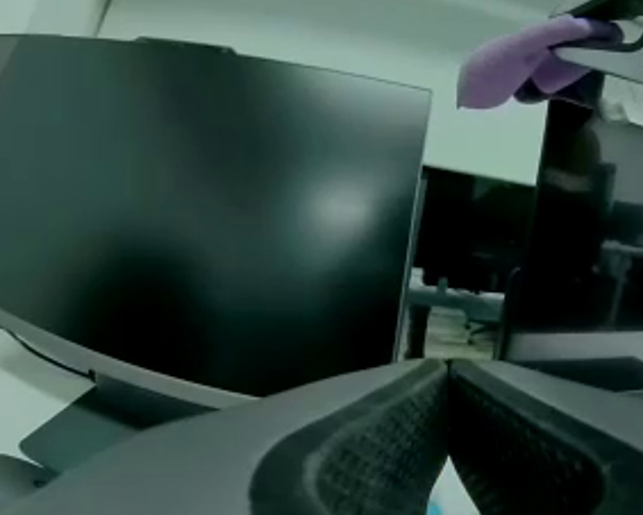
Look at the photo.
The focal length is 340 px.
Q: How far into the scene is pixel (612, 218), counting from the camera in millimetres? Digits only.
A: 301
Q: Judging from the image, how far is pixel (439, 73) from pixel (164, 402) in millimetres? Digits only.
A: 819
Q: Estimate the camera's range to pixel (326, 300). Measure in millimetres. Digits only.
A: 315
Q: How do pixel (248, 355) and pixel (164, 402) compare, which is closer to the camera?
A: pixel (248, 355)
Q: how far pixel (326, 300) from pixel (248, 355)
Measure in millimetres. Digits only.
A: 86
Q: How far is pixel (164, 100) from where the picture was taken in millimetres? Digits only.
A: 338
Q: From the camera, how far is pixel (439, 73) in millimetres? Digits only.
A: 702
